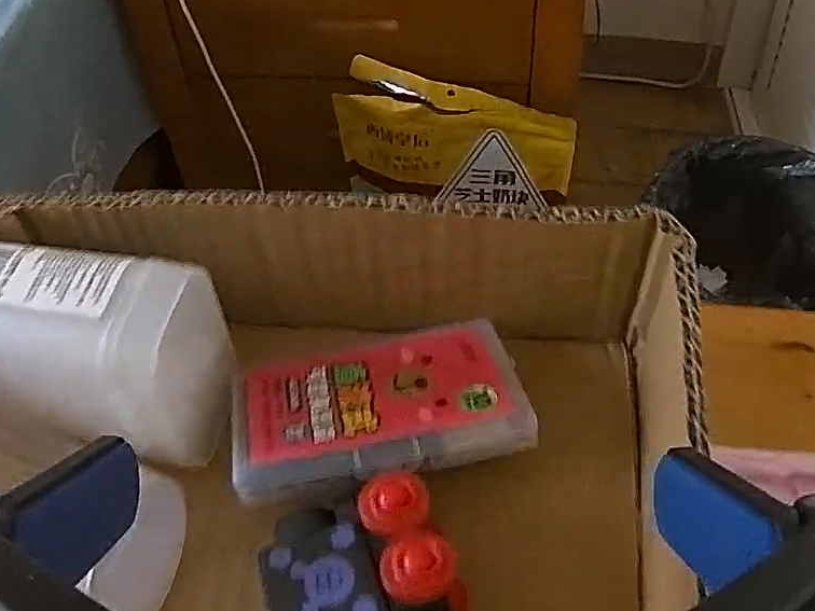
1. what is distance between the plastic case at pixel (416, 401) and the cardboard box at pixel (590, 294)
Roughly 6.4 cm
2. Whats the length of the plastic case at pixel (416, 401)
Roughly 8.6 cm
